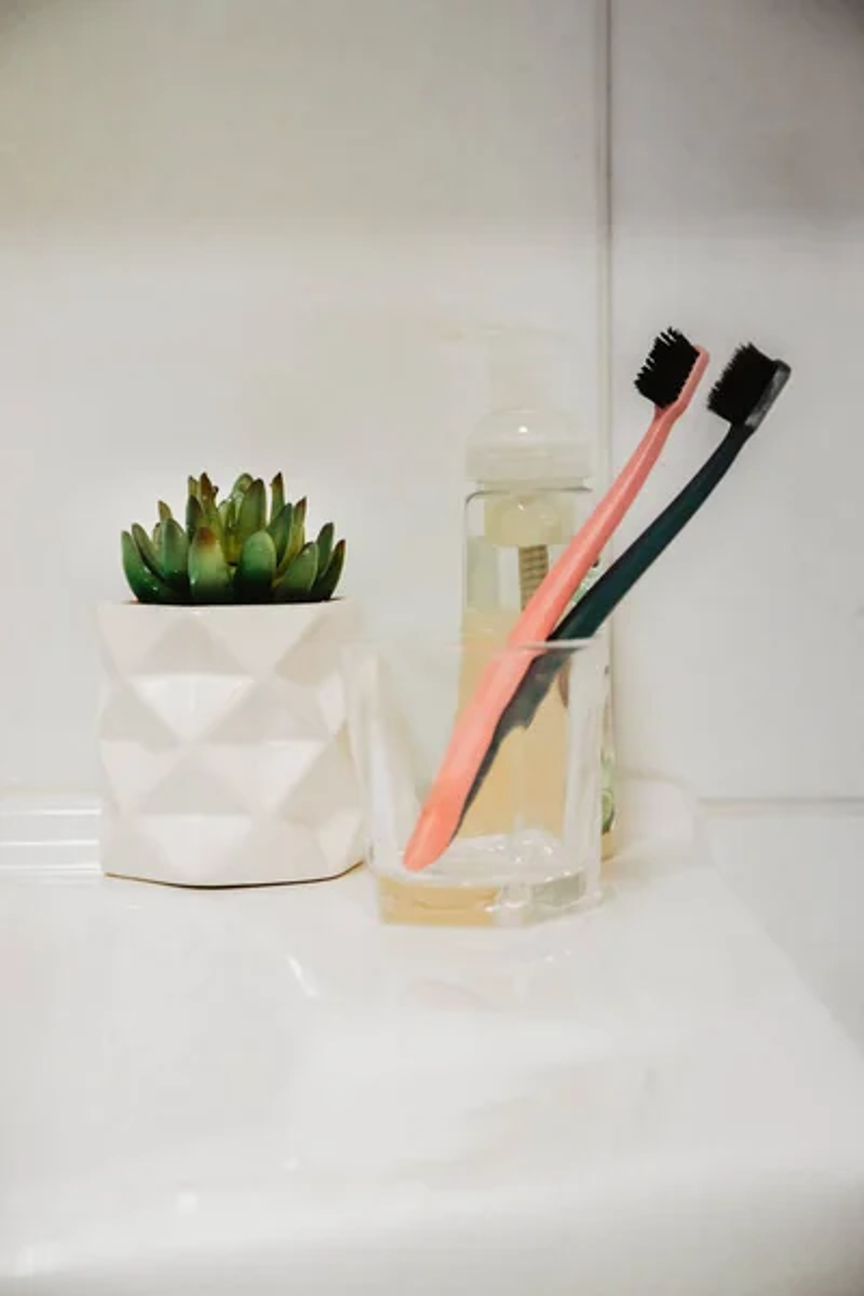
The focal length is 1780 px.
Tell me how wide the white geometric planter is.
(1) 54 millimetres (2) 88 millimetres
(2)
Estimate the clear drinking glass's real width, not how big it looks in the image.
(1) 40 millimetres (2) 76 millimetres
(2)
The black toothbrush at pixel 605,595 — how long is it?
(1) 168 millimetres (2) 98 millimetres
(1)
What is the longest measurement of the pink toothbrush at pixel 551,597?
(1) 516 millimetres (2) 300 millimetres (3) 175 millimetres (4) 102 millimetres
(3)
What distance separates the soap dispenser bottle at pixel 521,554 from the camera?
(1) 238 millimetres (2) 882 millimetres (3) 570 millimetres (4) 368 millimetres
(3)
